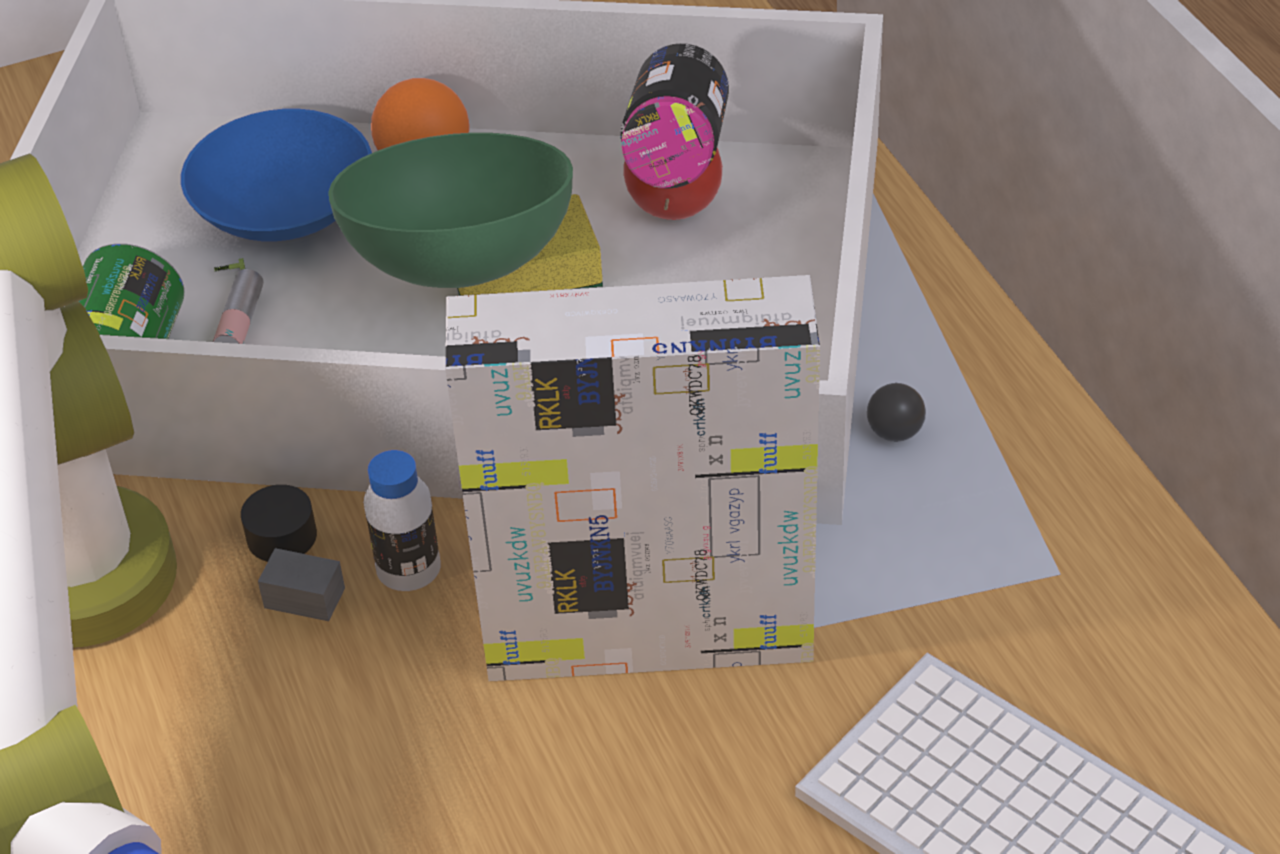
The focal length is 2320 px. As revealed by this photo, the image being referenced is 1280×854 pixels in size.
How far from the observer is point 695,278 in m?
1.692

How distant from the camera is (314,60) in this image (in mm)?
1797

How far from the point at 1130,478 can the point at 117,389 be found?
0.660 metres

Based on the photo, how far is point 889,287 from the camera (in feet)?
5.516

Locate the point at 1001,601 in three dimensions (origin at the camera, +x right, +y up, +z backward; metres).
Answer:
(0.229, -0.111, -1.472)

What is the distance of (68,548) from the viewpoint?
144.1 cm

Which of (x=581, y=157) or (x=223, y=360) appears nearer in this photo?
(x=223, y=360)

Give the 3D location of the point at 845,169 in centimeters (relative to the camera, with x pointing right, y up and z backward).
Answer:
(15.7, 19.7, -177.2)

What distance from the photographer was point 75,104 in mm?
1717

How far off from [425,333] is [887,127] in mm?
732

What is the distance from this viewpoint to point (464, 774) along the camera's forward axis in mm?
1394

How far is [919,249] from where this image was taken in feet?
5.608

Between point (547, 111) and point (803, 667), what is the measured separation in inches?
22.16

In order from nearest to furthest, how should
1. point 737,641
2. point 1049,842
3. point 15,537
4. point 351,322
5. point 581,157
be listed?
point 15,537 → point 1049,842 → point 737,641 → point 351,322 → point 581,157

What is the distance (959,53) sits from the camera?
2.037m

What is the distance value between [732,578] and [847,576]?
0.134m

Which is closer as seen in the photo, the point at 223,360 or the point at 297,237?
the point at 223,360
